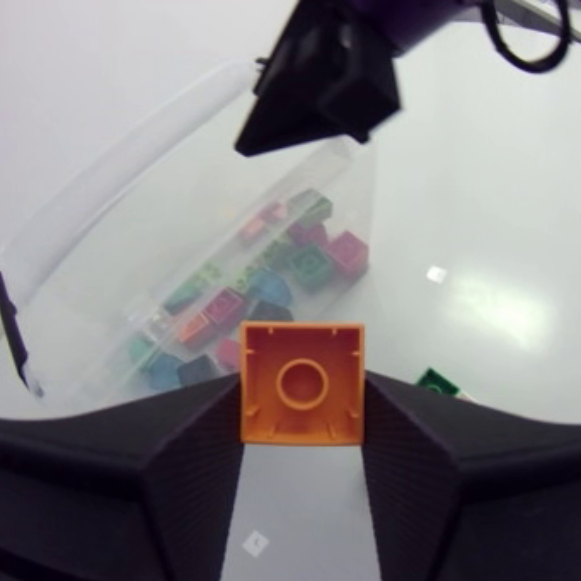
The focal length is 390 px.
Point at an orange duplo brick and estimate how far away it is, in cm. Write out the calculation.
Location: (304, 375)
Edge pixels: (302, 322), (302, 443)
Size in the image = 443 − 322 = 121 px
Physical size ≈ 3.3 cm
Depth = focal length × physical size / size in the image = 390 × 3.3 / 121 = 10.6 cm
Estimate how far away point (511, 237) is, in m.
0.348
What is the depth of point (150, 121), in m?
0.292
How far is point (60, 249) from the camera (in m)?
0.276
